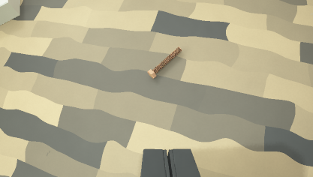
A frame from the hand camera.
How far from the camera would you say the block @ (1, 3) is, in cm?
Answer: 17
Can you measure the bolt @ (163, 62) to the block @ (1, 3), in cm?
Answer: 13
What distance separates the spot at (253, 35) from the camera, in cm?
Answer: 15
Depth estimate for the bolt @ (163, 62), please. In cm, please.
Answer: 14
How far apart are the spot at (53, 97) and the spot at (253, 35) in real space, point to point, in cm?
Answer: 12
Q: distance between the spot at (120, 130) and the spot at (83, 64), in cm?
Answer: 5
